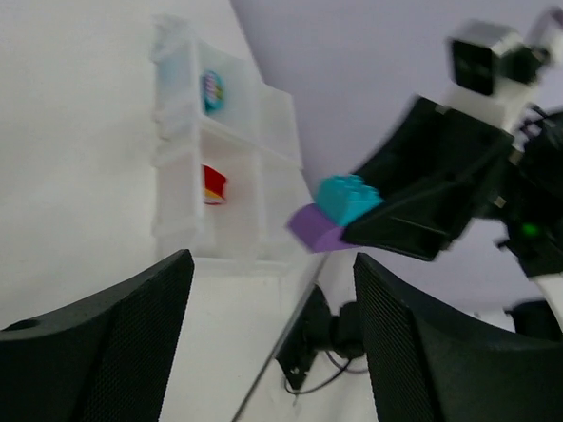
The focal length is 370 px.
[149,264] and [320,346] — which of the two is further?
[320,346]

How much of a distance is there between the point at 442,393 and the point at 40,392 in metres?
0.067

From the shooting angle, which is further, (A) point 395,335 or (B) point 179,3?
(B) point 179,3

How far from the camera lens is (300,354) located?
2.105 ft

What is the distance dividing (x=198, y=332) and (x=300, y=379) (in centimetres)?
24.4

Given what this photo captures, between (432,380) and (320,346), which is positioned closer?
(432,380)

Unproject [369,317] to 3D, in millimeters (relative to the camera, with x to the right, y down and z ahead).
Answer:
(28, 34, 119)

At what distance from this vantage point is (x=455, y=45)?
25.1 centimetres

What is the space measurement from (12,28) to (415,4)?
56.9 cm

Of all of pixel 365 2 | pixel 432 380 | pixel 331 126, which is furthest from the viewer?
pixel 331 126

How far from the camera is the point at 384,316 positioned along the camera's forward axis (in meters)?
0.100

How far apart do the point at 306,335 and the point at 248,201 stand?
287 millimetres

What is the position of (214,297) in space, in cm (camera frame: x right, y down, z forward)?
(-9.2, 12.0, 51.4)

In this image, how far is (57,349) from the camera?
6.3 cm

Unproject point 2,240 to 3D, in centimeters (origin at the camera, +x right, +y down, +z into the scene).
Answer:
(-23.9, 2.6, 31.7)

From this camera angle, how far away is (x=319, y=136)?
0.792 m

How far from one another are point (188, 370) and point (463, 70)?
426 mm

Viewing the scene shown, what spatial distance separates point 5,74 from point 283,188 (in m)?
0.394

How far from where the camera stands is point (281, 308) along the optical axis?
639 millimetres

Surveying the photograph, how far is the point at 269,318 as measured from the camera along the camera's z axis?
23.90 inches

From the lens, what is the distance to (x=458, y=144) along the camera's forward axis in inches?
9.65

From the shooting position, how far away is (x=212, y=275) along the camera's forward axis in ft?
1.662

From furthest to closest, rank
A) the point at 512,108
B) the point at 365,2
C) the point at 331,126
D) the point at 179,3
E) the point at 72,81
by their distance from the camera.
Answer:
the point at 331,126
the point at 365,2
the point at 179,3
the point at 72,81
the point at 512,108
